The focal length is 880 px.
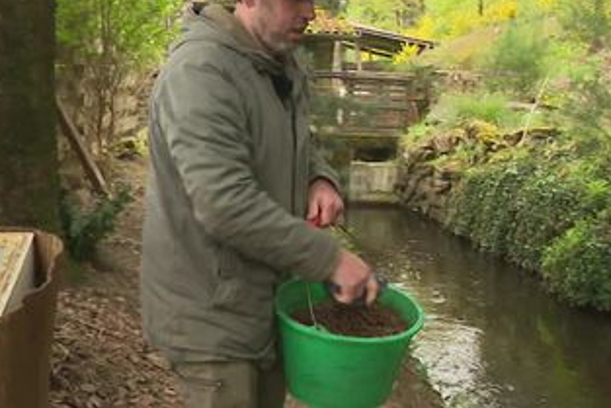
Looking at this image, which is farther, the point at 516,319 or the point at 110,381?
the point at 516,319

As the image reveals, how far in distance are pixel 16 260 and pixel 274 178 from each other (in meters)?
0.98

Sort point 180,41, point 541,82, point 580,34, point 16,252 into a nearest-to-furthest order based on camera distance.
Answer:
point 180,41 < point 16,252 < point 580,34 < point 541,82

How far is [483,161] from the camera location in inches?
721

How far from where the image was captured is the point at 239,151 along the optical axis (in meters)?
2.27

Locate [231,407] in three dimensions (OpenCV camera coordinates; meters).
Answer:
(-0.20, 0.56, 2.42)

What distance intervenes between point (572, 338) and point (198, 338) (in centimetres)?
1022

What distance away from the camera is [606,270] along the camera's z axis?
40.7 feet

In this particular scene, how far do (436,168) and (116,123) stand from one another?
38.4 feet

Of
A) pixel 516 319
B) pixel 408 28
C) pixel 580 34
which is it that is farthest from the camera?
pixel 408 28

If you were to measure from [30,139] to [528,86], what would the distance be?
19493 mm

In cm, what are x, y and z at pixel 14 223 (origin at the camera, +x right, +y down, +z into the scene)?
(-137, 9, 416)

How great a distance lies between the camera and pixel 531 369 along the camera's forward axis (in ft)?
34.5

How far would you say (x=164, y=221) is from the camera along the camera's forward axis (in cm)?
240

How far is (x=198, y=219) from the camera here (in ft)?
7.37

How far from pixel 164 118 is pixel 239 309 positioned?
55cm

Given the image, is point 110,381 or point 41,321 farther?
point 110,381

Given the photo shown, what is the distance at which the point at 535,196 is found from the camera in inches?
581

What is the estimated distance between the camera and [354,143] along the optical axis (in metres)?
22.2

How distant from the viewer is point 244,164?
2.28 meters

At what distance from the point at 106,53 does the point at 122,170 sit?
2647mm

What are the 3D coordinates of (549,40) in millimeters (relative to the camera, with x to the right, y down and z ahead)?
(6718, -4511, 24022)
